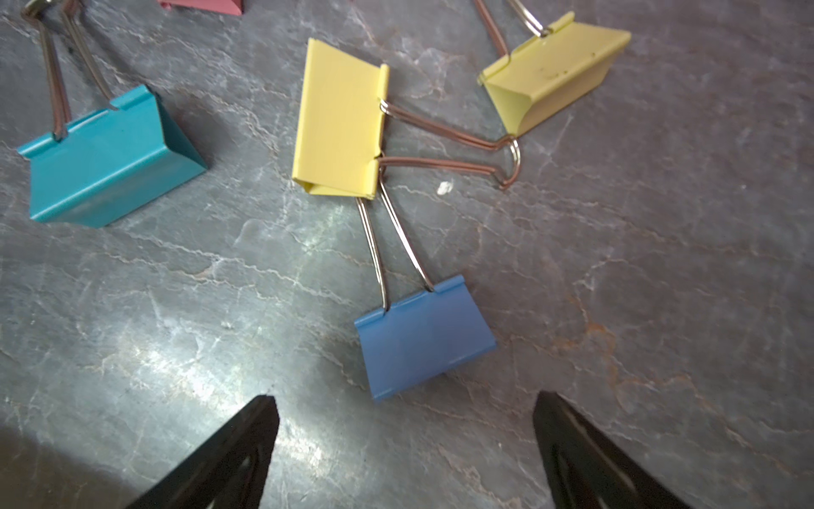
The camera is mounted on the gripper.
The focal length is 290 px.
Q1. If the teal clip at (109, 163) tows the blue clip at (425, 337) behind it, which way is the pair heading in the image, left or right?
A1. left

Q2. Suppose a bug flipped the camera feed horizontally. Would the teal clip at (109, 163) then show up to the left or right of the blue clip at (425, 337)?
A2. right

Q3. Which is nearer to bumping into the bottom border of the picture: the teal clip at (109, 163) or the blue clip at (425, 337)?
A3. the blue clip

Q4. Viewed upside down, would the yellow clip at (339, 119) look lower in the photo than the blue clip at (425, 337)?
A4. yes

